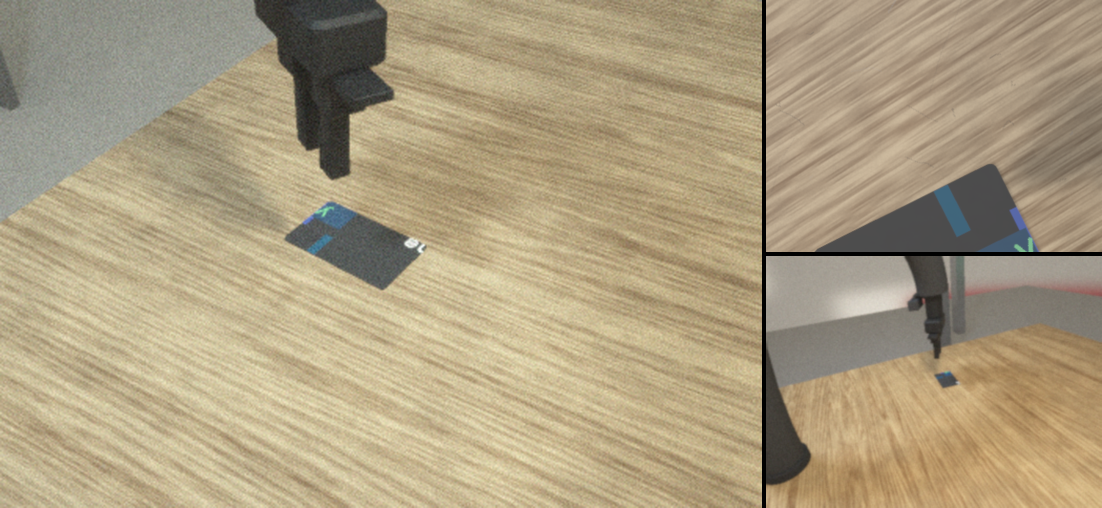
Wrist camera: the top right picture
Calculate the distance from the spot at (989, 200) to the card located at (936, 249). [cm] They're about 3.1 centimetres apart.
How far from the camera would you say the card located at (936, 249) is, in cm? That's 20.6 centimetres.
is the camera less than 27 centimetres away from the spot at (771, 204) yes
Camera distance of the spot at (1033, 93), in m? I'd estimate 0.201 metres.
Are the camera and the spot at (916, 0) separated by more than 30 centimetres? no
